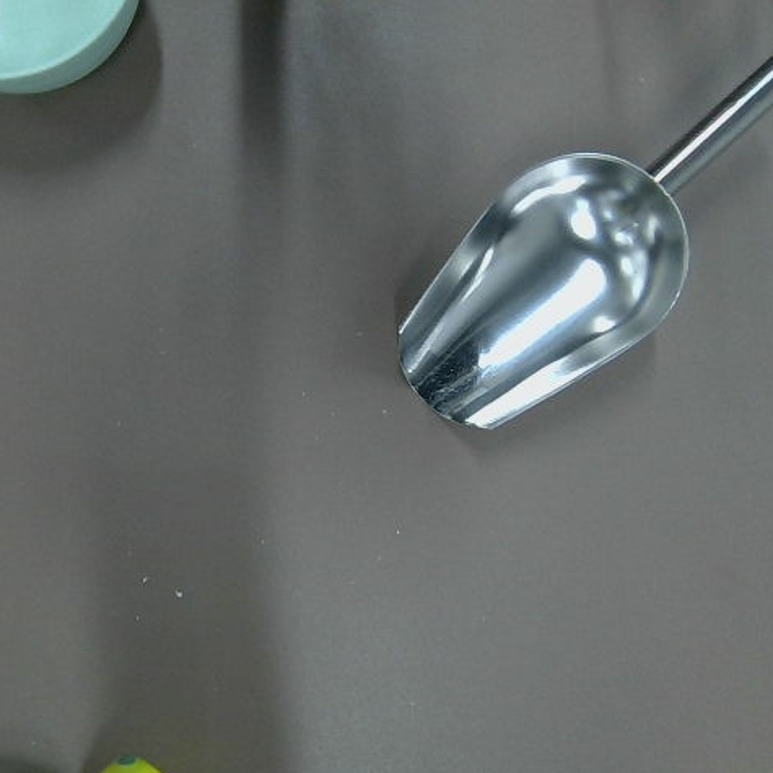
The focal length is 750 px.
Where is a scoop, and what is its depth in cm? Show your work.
Position in the image: (544, 292)
Edges: (568, 155), (676, 299)
Span in pixels = √((676 − 568)² + (299 − 155)²) = 180 px
Actual span ≈ 8.6 cm
Depth = focal length × actual span ÷ span in pixels = 750 × 8.6 ÷ 180 = 35.8 cm
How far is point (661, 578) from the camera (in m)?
0.38
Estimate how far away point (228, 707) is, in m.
0.39
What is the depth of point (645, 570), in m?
0.38
